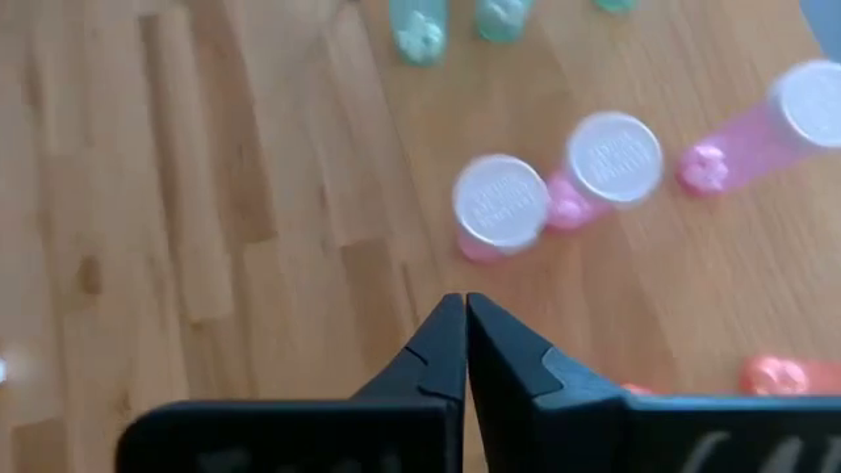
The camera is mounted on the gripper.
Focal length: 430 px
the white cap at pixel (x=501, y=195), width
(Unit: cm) ~2.7 centimetres
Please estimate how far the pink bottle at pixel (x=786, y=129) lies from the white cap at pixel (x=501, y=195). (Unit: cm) ~9.2 centimetres
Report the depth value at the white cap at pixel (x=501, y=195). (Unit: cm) ~12.0 centimetres
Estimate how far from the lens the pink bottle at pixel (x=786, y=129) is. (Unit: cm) ~12.8 centimetres
